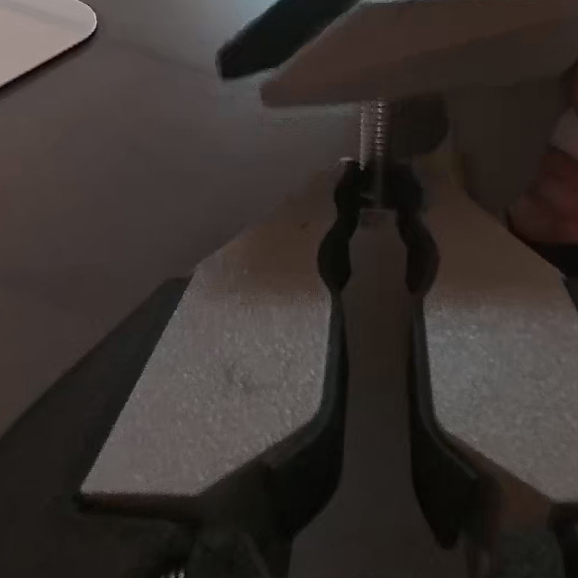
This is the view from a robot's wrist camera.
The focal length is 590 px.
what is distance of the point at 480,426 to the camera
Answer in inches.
2.8 inches
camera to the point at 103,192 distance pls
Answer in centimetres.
26.0 centimetres
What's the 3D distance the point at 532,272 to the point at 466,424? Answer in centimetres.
3.3 centimetres
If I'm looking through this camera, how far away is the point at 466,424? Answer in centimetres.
7.2 centimetres
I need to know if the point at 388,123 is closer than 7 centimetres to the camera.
no
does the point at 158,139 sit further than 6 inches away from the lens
yes
